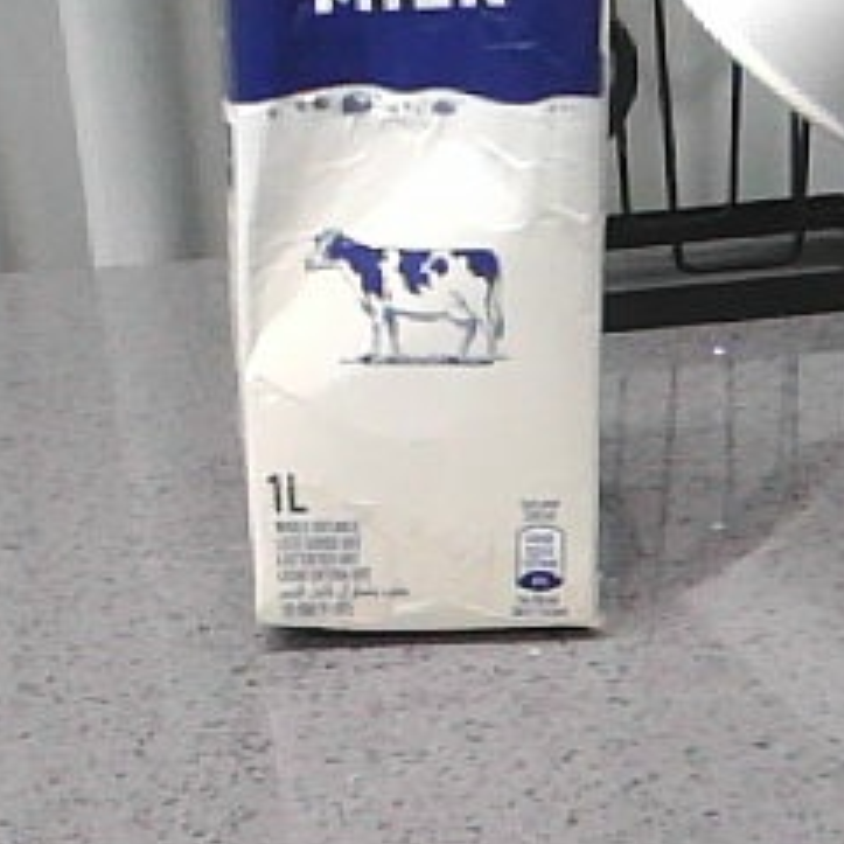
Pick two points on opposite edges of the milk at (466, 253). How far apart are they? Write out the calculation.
Real size ≈ 7.1 cm
Endpoints: (232, 253), (600, 253)
Size in the image = 600 - 232 = 368 px
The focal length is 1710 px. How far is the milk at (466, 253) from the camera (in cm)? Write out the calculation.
Distance = focal length × real size / size in the image = 1710 × 7.1 / 368 = 33.0 cm
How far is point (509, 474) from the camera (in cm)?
34.7
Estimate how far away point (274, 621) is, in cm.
36.6
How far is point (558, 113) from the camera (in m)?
0.317
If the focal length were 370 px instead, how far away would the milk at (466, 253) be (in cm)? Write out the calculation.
Distance = focal length × real size / size in the image = 370 × 7.1 / 368 = 7.1 cm
